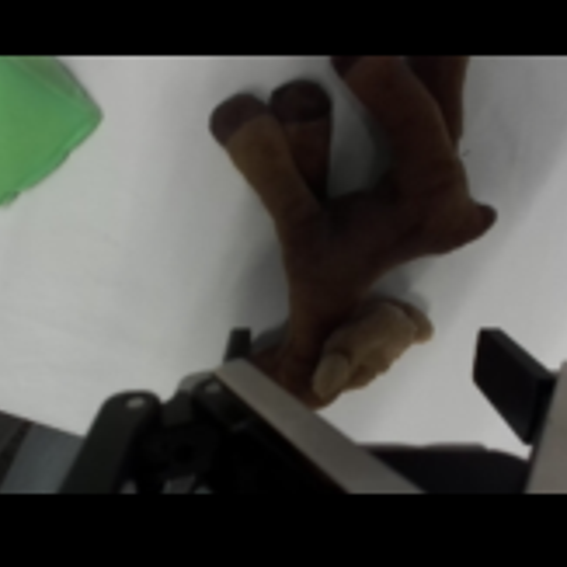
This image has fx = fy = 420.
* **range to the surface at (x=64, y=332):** 268 millimeters
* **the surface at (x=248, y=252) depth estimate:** 254 millimeters
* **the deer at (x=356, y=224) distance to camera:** 207 millimeters
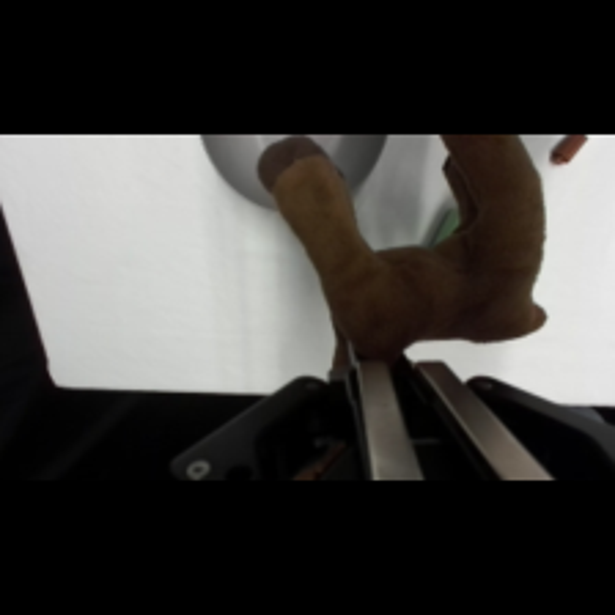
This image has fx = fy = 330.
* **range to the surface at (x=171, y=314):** 437 millimeters
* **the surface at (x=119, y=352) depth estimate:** 465 millimeters
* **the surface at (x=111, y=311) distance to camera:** 444 millimeters
